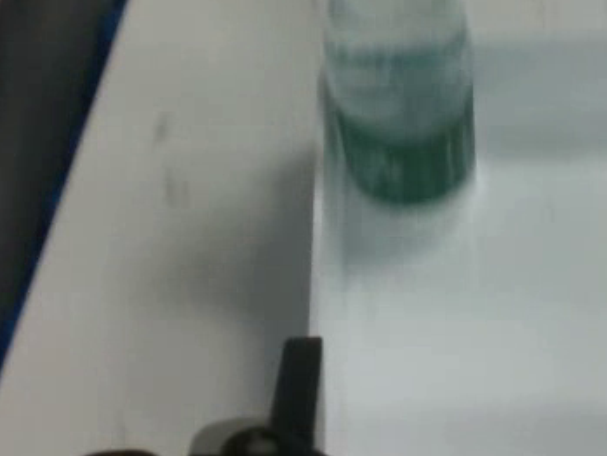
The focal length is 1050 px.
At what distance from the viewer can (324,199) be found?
0.451 m

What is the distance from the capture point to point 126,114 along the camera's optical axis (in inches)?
22.73

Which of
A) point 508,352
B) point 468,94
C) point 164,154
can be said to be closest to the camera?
point 468,94

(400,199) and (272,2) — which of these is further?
(272,2)

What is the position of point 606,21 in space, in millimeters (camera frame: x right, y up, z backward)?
(160, 109, -546)

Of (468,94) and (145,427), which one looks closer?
(468,94)

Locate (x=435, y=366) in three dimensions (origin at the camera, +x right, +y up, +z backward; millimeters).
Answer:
(60, -63, -478)

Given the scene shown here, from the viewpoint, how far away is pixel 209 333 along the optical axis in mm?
508

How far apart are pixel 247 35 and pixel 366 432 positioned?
0.775 ft

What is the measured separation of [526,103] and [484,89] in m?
0.024

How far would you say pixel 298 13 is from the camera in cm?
58.5

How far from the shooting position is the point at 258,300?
20.10 inches

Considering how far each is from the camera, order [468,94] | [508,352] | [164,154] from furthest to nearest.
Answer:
1. [164,154]
2. [508,352]
3. [468,94]

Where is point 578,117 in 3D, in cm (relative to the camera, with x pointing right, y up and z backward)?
(13.5, 5.4, -50.8)

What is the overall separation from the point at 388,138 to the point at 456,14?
0.060 m

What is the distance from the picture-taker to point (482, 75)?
1.589 ft

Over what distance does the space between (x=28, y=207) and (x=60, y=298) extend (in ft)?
1.174

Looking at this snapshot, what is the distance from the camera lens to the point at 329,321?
0.443m

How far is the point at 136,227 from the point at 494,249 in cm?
18.2

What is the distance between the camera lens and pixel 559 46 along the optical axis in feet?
1.527

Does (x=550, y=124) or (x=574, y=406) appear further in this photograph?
(x=550, y=124)

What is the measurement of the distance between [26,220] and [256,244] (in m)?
0.398

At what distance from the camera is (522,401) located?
1.521ft
